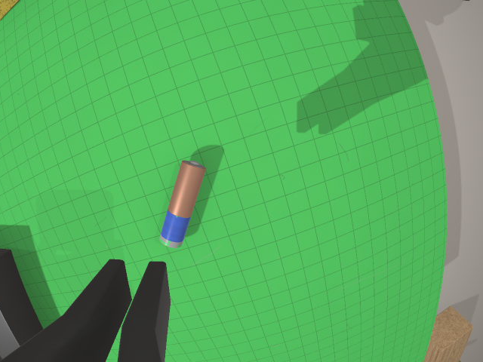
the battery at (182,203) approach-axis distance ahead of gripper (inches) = 2.5
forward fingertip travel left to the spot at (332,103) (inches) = 3.0
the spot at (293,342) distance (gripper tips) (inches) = 6.5
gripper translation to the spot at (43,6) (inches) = left by 4.1, up by 6.0 and forward by 3.4
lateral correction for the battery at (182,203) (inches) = right by 0.3
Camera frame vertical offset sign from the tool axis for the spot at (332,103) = up
